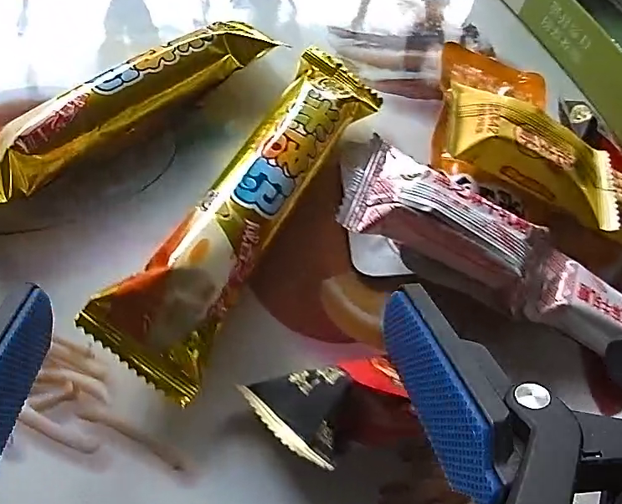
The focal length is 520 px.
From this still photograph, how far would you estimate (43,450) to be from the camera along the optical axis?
0.122 m

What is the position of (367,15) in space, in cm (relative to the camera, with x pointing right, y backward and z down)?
(3.2, -23.8, -11.6)

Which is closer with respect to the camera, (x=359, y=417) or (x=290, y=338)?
(x=359, y=417)

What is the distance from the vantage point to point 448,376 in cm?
9.0

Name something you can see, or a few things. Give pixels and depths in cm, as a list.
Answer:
- small red packet (326, 397): 12.7 cm

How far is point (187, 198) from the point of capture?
167mm

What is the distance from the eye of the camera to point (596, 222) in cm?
17.5

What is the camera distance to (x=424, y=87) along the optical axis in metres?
0.220

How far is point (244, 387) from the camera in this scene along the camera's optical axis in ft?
0.465

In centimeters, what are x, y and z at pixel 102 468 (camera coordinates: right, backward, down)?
(-5.3, -12.5, 6.2)

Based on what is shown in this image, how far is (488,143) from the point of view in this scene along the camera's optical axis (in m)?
0.168

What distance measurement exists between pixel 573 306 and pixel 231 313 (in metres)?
0.114

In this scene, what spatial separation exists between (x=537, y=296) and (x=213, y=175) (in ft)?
0.394

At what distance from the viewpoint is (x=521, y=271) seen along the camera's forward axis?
0.151 metres

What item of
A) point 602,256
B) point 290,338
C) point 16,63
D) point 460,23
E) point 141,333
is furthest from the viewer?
point 460,23

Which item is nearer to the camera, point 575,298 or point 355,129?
point 575,298

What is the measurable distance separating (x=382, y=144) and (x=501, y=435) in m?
0.111

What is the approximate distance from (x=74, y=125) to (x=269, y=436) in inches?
4.44
